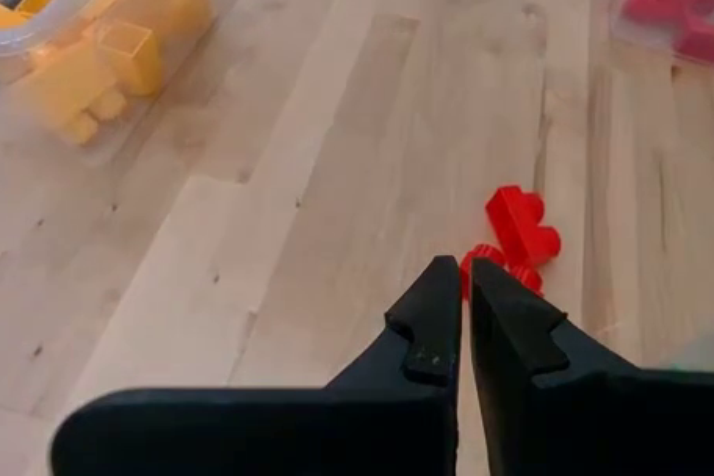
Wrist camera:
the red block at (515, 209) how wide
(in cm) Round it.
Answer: 4
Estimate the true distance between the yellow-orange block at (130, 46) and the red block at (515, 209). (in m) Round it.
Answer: 0.33
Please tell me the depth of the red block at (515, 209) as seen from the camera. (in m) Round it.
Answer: 0.40
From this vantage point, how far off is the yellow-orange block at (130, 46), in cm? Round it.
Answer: 40
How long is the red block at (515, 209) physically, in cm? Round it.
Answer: 7
